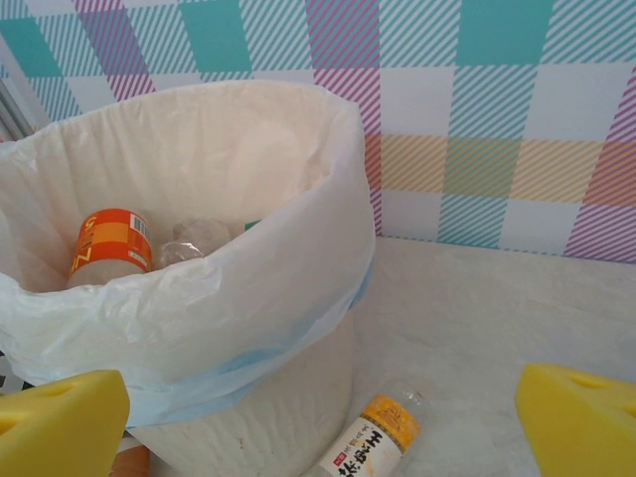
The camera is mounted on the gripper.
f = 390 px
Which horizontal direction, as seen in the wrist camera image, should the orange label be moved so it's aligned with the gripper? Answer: Right
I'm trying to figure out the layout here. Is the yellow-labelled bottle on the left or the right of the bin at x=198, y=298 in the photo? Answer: Right
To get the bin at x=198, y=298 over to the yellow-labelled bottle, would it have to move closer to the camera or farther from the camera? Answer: Farther
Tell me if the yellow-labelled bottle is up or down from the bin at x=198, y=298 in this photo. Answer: Down
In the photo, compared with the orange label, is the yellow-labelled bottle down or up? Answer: Down
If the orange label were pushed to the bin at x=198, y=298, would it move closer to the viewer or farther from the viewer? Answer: Closer
